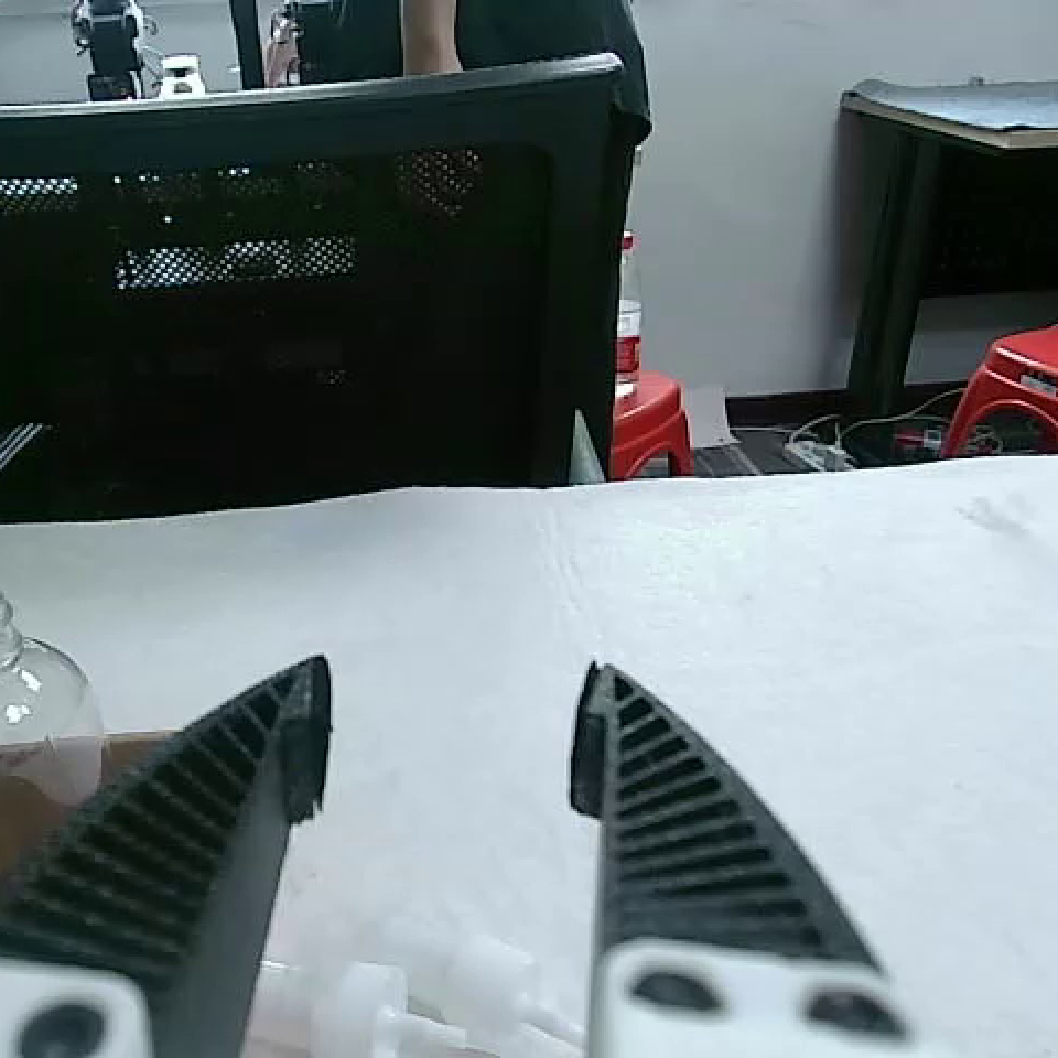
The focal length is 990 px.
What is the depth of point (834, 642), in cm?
37.7
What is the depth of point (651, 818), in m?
0.10
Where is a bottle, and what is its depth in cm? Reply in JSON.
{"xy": [3, 726], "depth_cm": 21.9}
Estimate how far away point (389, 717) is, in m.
0.35
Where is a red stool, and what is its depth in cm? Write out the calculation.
Position in the image: (649, 419)
Edges: (646, 371), (652, 456)
Size in pixels = sqrt((652 - 646)^2 + (456 - 371)^2) = 85 px
True size: about 13.6 cm
Distance from the camera = focal length * true size / size in pixels = 990 * 13.6 / 85 = 158.4 cm
